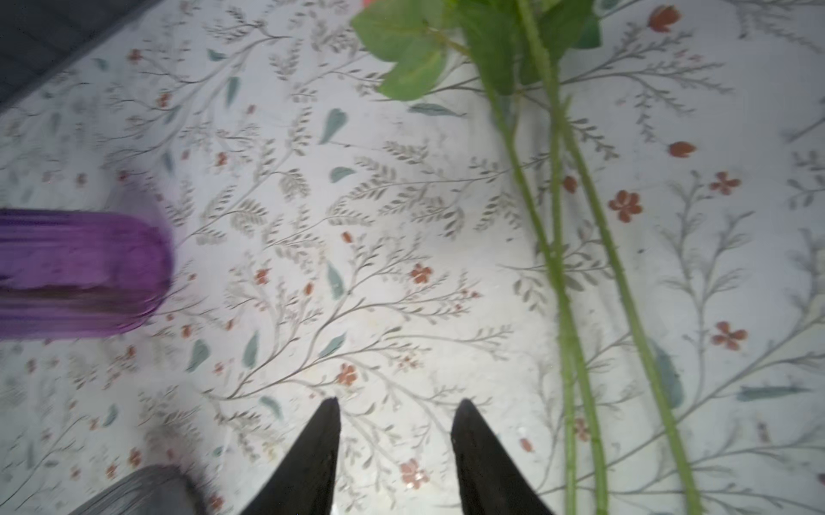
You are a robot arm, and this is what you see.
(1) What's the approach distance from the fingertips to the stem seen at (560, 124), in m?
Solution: Roughly 0.130 m.
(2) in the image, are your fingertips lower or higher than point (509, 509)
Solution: Higher.
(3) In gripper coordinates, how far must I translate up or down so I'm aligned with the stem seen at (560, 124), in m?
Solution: Up: 0.073 m.
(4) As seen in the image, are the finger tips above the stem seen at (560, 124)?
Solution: No.
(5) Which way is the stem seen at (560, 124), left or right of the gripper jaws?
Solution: Right.
